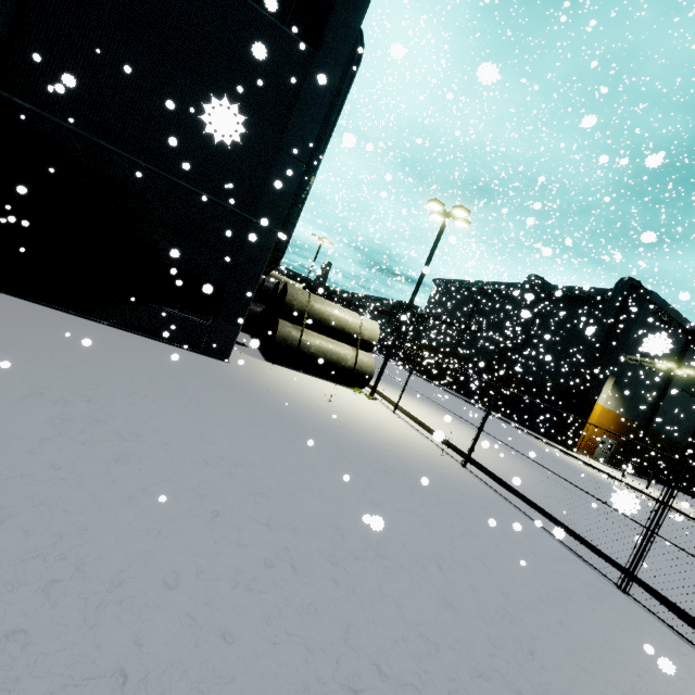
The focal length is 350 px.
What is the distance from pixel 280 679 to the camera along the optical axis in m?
2.89

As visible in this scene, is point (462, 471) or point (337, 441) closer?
point (337, 441)

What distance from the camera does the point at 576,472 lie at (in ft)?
72.4

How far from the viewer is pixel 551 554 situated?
304 inches

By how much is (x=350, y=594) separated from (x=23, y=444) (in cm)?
445

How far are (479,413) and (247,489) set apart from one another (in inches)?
1311

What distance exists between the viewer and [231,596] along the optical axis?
136 inches

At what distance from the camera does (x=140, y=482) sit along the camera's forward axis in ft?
14.9

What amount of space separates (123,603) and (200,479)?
218cm

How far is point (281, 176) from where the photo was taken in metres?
12.0

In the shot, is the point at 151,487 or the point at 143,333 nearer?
the point at 151,487

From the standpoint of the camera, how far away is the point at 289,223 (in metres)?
16.6

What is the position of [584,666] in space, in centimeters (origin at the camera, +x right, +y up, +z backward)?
(314, -422, -460)

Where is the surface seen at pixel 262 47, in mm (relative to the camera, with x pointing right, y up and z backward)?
(-823, 2898, -3354)

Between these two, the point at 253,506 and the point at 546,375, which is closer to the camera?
the point at 253,506

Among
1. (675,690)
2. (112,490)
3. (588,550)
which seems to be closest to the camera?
(112,490)

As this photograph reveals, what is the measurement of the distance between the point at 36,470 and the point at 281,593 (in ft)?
10.3

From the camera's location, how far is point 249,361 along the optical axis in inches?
568

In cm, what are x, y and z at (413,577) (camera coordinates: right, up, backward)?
(93, -326, -493)

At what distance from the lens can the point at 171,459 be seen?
5316mm

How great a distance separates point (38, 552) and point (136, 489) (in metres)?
1.29

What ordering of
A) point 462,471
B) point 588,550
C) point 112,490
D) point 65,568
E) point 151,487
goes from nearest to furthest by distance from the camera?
point 65,568 < point 112,490 < point 151,487 < point 588,550 < point 462,471

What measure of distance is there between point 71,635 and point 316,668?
200 cm
